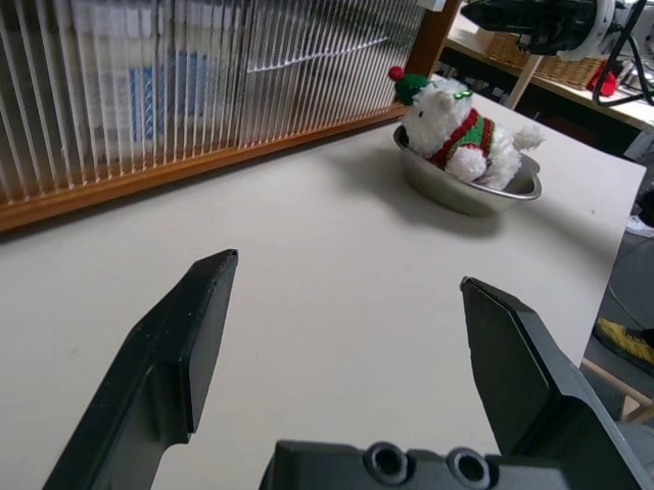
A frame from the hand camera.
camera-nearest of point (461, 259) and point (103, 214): point (103, 214)
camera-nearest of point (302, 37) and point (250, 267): point (250, 267)
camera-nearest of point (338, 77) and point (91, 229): point (91, 229)
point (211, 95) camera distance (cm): 27.2
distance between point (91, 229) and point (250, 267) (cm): 9.6
